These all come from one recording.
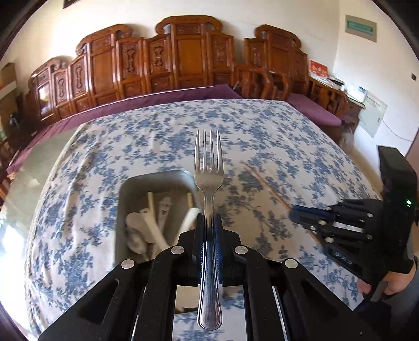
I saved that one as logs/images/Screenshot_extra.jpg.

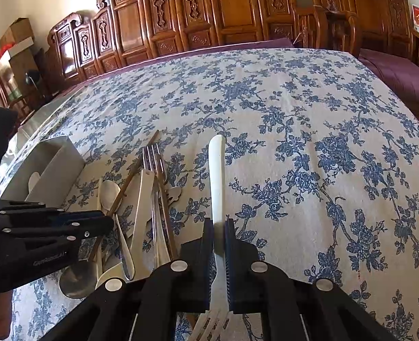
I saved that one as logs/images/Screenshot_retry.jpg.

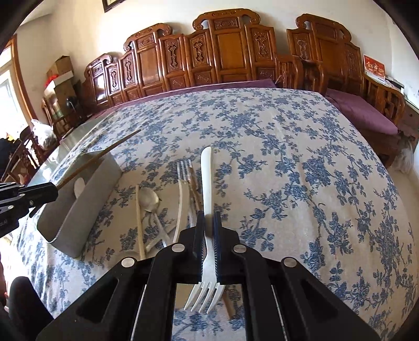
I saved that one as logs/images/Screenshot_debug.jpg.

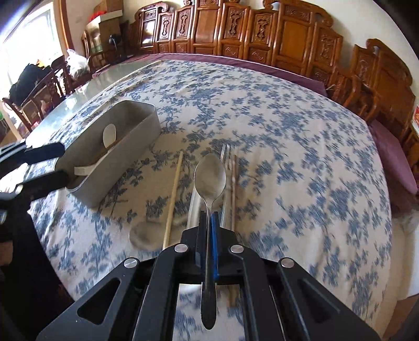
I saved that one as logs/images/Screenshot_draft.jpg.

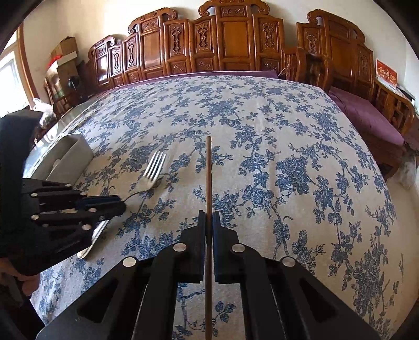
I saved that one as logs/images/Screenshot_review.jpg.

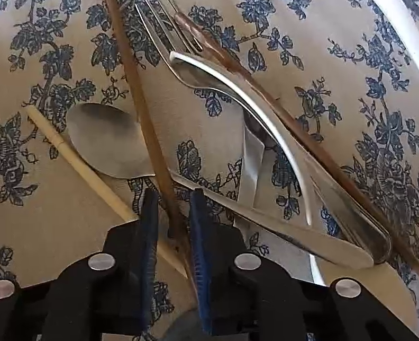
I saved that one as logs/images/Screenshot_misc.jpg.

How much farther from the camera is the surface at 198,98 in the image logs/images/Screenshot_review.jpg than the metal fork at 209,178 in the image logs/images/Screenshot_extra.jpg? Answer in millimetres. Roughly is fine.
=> 220 millimetres
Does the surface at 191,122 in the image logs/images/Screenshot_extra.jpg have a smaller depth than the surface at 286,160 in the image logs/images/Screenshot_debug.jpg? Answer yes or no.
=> No
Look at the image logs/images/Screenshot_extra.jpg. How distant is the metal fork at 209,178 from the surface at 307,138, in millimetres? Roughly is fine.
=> 472 millimetres
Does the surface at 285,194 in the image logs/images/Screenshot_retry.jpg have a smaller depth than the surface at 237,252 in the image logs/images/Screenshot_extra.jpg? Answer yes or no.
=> No
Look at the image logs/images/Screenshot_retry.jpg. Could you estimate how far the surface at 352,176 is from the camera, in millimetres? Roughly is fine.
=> 181 millimetres
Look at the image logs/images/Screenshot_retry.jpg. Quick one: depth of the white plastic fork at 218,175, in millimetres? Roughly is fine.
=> 139 millimetres
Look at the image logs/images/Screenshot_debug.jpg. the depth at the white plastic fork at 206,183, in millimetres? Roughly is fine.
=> 137 millimetres
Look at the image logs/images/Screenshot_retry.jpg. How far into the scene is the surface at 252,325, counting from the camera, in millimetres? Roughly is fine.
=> 116 millimetres
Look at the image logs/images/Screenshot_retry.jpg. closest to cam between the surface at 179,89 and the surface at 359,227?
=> The surface at 359,227
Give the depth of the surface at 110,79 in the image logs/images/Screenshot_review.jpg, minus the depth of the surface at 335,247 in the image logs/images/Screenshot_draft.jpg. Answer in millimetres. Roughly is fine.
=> 1100 millimetres
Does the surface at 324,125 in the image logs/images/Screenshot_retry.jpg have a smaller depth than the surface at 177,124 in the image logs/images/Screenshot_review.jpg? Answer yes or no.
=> Yes
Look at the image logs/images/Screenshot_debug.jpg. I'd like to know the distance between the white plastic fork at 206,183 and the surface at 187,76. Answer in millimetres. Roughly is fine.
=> 1291 millimetres
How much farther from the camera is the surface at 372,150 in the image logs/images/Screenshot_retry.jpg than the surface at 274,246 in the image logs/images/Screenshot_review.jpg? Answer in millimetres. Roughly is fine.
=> 63 millimetres
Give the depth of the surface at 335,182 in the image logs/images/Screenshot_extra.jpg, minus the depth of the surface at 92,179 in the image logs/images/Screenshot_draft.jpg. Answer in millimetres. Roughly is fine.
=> 145 millimetres
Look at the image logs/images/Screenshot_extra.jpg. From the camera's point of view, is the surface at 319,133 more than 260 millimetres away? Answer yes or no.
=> Yes
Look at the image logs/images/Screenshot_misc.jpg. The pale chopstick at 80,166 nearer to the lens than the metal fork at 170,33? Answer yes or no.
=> Yes
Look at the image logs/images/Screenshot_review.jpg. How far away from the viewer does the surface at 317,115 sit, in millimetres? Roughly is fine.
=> 284 millimetres
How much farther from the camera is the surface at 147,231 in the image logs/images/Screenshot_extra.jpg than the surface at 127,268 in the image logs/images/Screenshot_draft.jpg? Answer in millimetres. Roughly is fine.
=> 164 millimetres
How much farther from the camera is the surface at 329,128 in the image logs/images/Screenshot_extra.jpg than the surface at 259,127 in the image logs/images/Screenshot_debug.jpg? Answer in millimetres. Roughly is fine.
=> 593 millimetres
